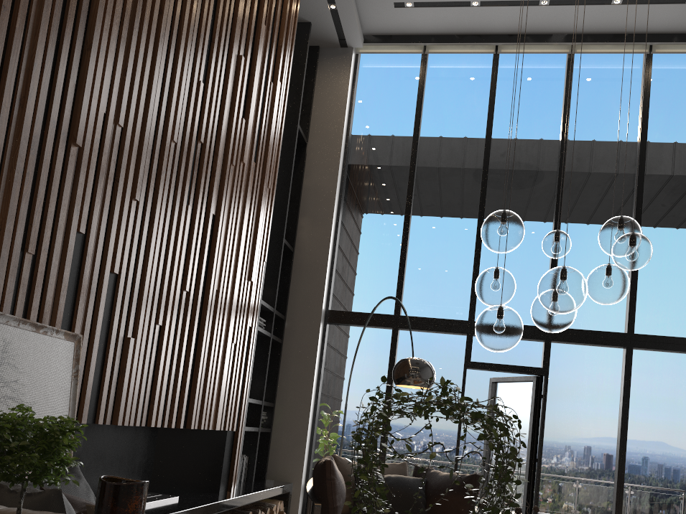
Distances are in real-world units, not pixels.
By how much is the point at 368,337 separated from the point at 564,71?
3.92m

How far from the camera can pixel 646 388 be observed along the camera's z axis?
22.0ft

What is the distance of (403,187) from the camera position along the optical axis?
7873 millimetres

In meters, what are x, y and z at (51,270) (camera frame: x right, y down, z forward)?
(-1.37, 0.06, 2.99)

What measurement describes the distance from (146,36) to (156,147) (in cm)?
59

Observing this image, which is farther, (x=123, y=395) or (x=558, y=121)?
(x=558, y=121)

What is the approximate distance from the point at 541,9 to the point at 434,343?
12.7 ft

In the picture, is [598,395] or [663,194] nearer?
[598,395]

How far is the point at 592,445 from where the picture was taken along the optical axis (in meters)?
6.63

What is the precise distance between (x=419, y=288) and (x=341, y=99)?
8.21 ft

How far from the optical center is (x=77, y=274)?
322 cm

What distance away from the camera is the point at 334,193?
7.72 metres

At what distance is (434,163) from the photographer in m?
7.89

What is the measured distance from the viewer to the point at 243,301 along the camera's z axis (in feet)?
18.0

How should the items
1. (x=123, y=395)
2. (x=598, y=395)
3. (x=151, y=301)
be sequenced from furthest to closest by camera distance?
(x=598, y=395)
(x=151, y=301)
(x=123, y=395)

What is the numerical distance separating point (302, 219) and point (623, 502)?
4.82m

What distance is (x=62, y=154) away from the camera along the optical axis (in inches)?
121

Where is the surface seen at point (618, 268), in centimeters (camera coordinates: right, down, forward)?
(157, 7, 361)

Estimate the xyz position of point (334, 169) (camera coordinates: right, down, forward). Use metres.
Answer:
(-0.10, -1.02, 7.80)

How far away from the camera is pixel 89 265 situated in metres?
3.28

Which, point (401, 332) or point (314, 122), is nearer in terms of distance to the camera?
point (401, 332)

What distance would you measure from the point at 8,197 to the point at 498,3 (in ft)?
20.4

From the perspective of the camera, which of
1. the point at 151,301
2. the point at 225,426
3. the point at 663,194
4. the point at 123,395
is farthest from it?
the point at 663,194
